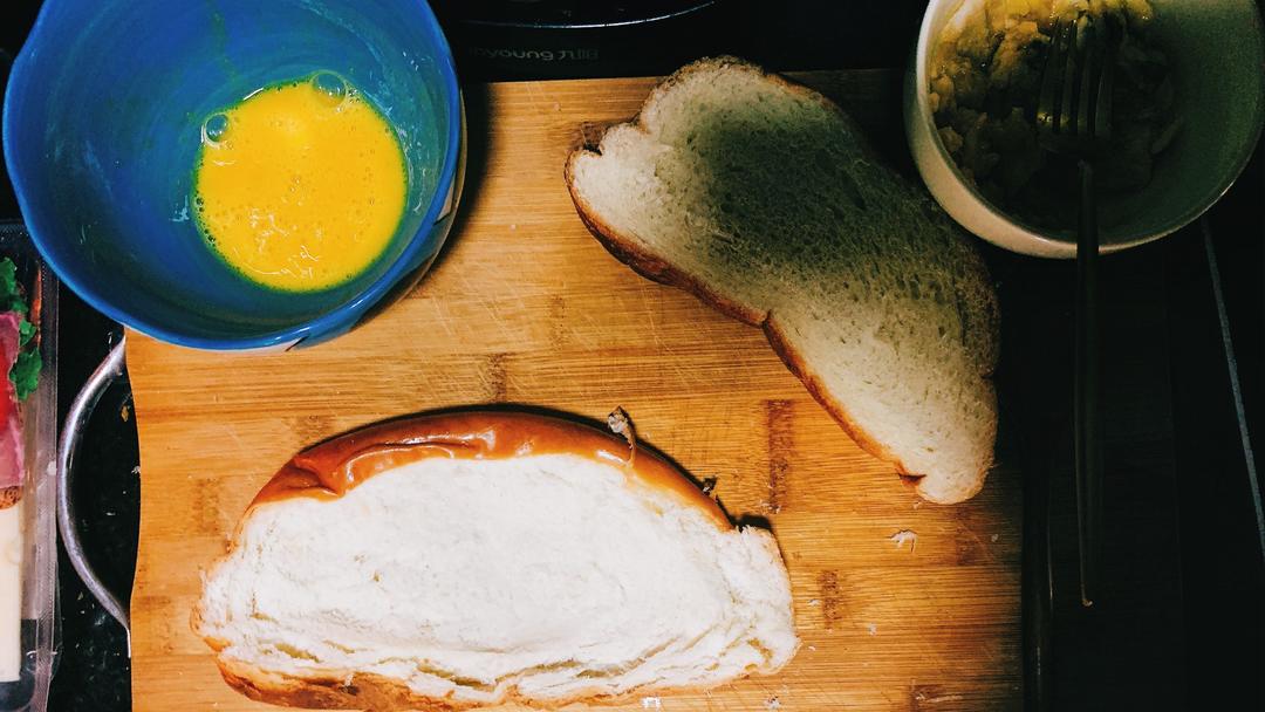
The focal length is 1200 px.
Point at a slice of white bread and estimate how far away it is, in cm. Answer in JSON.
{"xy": [808, 258], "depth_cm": 41.6}
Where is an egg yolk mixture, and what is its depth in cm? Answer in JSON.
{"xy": [300, 185], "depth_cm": 37.0}
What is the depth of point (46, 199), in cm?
34.1
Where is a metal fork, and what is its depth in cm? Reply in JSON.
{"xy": [1081, 142], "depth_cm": 37.2}
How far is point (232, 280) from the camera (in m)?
0.371
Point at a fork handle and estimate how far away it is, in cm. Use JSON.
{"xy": [1088, 392], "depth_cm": 37.2}
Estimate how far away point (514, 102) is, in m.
0.418
